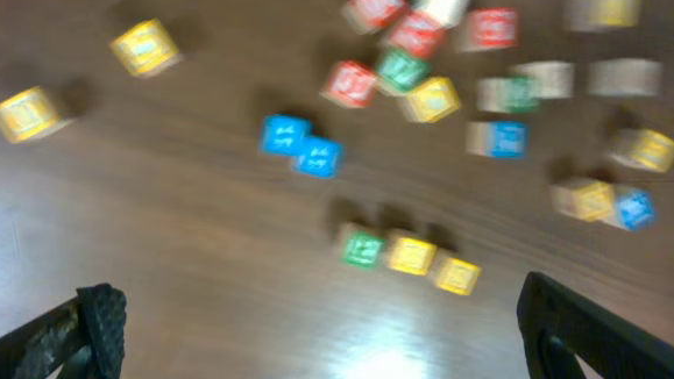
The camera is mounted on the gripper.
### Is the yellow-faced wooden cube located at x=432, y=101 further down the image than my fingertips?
No.

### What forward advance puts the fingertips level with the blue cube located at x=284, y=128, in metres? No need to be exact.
Roughly 0.23 m.

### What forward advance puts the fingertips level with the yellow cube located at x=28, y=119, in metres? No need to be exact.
Roughly 0.20 m.

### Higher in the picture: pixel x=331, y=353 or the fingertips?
In the picture, the fingertips appear higher than pixel x=331, y=353.

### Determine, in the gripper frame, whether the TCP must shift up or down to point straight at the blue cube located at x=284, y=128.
It's down.

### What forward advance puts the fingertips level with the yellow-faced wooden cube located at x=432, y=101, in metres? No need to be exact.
Roughly 0.25 m.

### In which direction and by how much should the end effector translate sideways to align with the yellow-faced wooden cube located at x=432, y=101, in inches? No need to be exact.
Best guess: 4 in to the right.

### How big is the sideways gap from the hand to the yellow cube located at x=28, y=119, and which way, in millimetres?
Probably 217 mm to the left.

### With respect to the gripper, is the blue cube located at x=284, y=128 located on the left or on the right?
Left, judging by the image.

